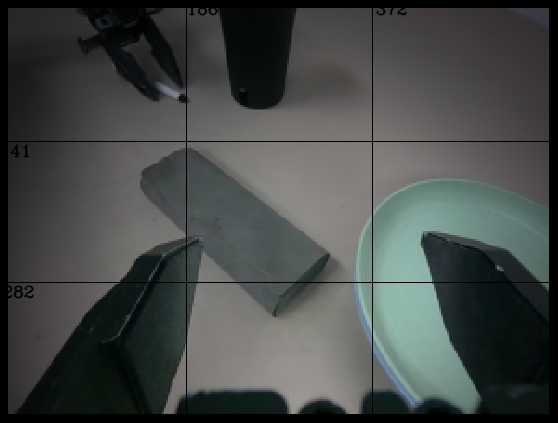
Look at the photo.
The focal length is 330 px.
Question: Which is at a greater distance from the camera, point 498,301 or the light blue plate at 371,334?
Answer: My answer is the light blue plate at 371,334.

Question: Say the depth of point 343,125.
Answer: 33.5 cm, roughly.

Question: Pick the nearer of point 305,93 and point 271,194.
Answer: point 271,194

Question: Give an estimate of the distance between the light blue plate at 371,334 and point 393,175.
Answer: That's roughly 16.5 cm.

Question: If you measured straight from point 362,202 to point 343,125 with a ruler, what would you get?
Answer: The distance is about 9.7 cm.

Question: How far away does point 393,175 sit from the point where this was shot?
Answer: 29.9 cm or so.

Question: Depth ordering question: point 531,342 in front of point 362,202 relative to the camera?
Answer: yes

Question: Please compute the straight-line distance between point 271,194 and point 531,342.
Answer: Straight line: 22.4 cm.

